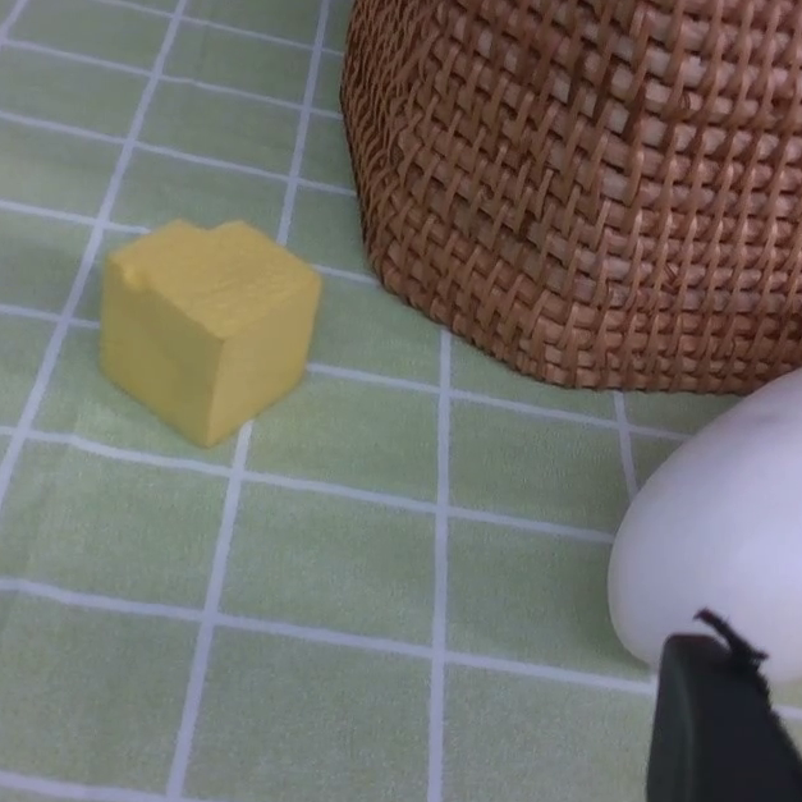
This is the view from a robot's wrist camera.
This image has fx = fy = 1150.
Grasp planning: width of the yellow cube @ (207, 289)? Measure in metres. 0.054
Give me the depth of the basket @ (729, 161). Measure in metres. 0.260
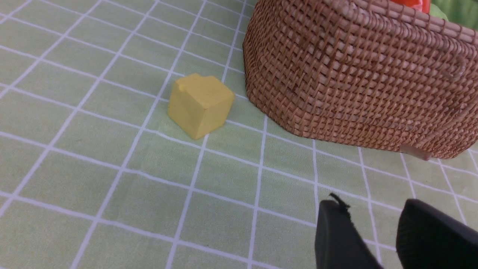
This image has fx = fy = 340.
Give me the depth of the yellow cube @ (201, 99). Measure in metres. 0.246
